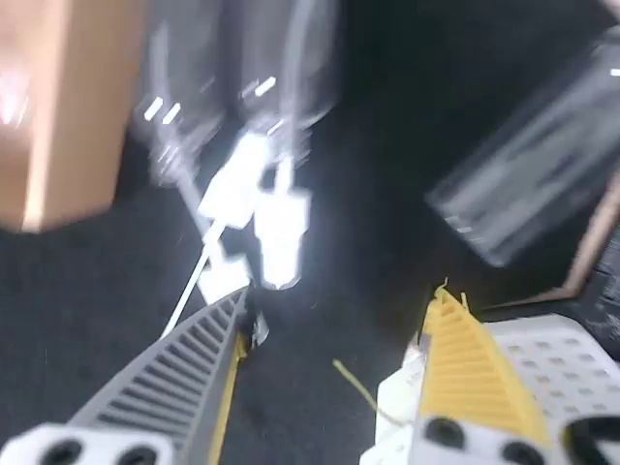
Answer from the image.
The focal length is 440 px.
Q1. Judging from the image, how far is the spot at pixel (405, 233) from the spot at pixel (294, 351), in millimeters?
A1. 86 millimeters

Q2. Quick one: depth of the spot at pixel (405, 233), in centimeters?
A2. 21 centimeters

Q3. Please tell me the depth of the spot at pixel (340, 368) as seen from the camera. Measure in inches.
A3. 9 inches

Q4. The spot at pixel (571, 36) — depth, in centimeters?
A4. 18 centimeters

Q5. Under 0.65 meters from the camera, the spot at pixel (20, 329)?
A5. yes

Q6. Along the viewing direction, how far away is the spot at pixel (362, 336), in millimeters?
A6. 222 millimeters

